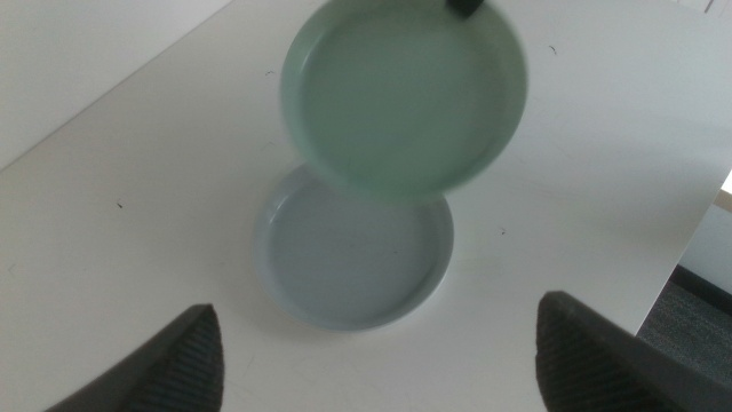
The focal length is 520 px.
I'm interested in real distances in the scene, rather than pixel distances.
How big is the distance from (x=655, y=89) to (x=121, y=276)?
59.3 centimetres

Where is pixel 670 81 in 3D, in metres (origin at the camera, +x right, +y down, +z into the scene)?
(0.333, -0.142, 0.580)

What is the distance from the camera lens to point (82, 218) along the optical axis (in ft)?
1.783

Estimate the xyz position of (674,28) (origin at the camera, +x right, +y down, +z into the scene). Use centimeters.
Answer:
(36.6, -21.9, 62.9)

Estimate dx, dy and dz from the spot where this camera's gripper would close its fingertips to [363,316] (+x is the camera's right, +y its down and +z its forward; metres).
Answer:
(-0.011, 0.064, 0.327)

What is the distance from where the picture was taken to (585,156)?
53.3cm

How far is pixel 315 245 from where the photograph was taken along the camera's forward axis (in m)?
0.497

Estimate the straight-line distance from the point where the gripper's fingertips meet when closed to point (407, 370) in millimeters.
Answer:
327

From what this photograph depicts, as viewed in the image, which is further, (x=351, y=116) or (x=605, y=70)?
(x=605, y=70)

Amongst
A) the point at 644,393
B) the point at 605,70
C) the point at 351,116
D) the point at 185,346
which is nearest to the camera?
the point at 644,393

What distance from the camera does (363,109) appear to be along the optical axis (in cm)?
43.0

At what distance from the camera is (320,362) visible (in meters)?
0.437

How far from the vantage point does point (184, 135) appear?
602mm

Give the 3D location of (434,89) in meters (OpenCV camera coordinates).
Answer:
(0.051, -0.097, 0.422)

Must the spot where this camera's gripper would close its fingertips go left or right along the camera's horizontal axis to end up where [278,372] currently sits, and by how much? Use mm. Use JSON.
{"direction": "left", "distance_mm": 82}

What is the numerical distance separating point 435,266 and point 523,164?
0.157m

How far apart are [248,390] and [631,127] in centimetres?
45.9

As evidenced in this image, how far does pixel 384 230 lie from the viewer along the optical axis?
1.646 ft

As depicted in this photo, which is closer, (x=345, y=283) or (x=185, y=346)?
(x=185, y=346)

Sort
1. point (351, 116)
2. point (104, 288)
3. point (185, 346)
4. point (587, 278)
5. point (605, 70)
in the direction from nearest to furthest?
point (185, 346) < point (351, 116) < point (587, 278) < point (104, 288) < point (605, 70)

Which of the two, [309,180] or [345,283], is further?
[309,180]

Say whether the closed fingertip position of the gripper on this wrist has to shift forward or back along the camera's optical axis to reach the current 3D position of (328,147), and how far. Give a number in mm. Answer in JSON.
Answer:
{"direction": "forward", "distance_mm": 311}

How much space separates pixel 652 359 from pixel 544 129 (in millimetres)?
505

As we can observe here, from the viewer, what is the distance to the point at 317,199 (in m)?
0.528

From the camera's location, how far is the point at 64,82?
0.568 metres

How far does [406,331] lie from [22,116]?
1.521ft

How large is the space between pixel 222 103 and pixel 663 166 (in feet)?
1.610
